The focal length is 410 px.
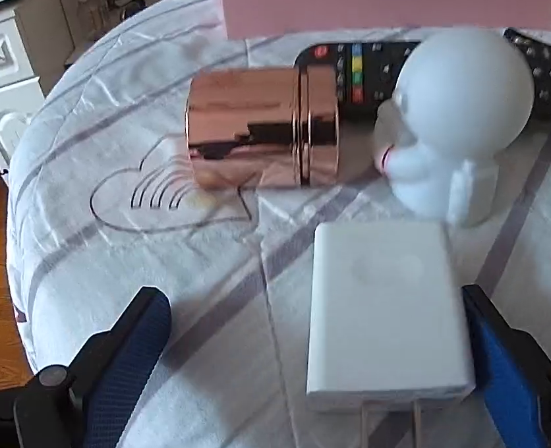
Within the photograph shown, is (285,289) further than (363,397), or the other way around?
(285,289)

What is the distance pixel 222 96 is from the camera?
5.34 inches

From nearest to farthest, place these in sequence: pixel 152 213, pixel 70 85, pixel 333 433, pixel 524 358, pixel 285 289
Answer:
pixel 524 358, pixel 333 433, pixel 285 289, pixel 152 213, pixel 70 85

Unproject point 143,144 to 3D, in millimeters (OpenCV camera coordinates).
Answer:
(-63, -36, 182)

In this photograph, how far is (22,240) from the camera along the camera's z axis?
158mm

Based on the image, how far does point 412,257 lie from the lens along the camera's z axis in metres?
0.103

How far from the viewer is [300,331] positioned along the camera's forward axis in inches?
4.49

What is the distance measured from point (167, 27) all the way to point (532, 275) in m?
0.304

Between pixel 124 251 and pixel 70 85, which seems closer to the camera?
pixel 124 251

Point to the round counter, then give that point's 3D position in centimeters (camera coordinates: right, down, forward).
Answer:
(184, 440), at (-2.5, 5.9, 9.7)

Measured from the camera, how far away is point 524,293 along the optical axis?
11.0 centimetres

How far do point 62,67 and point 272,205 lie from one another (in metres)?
1.128

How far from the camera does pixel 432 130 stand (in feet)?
0.369

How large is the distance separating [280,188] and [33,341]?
0.113 metres

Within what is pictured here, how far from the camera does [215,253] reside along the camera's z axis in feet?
0.447

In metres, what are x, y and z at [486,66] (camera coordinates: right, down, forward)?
(0.062, -0.045, 0.101)

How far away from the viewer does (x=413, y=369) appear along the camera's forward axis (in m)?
0.084

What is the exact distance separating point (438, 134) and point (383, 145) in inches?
1.18
